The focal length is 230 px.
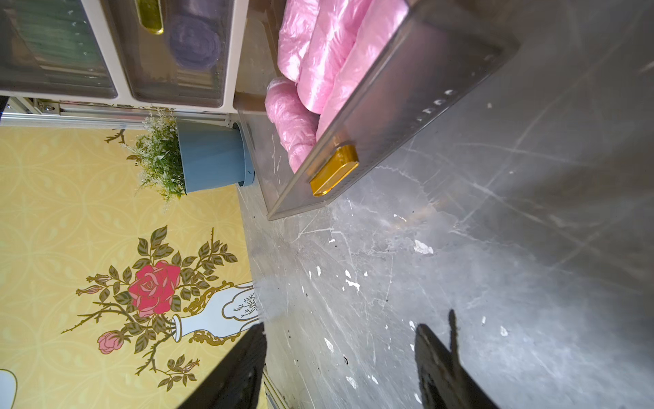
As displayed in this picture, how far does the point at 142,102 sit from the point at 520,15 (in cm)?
24.4

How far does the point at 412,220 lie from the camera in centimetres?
16.2

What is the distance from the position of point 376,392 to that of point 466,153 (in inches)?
8.63

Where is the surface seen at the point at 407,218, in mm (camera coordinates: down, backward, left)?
(9, -165, -54)

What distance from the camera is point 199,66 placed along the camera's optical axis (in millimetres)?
171

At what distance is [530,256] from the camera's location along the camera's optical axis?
0.353ft

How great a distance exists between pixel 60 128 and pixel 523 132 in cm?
89.0

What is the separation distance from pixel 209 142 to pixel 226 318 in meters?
0.481

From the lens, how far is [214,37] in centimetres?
15.8

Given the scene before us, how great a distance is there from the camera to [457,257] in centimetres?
13.8

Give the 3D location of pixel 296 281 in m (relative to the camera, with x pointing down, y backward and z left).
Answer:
(0.111, -0.360, 0.057)

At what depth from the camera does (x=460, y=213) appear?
0.436 feet

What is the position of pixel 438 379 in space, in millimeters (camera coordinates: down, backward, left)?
(50, -71, -32)

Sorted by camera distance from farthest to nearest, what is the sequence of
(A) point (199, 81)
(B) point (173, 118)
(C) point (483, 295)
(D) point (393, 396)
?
(B) point (173, 118) → (D) point (393, 396) → (A) point (199, 81) → (C) point (483, 295)

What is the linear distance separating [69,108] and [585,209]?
900 millimetres

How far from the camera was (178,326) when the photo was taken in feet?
1.999

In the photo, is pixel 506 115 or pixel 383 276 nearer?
pixel 506 115

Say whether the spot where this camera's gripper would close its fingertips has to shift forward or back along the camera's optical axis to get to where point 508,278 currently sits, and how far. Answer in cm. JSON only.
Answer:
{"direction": "forward", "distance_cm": 2.1}

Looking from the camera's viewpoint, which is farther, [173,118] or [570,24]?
[173,118]

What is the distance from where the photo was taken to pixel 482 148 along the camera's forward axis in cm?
11.9

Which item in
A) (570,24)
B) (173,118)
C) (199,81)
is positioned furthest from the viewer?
(173,118)

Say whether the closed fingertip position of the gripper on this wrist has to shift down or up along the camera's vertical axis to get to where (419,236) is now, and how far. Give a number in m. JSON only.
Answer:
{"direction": "up", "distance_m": 0.031}

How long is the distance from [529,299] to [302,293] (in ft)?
0.937

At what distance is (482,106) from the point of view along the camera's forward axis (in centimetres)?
11.7

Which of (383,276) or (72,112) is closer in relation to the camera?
(383,276)

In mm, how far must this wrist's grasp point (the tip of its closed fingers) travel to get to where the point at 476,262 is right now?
89

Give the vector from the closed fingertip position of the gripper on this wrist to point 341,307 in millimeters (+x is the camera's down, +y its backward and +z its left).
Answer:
(56, -162, -9)
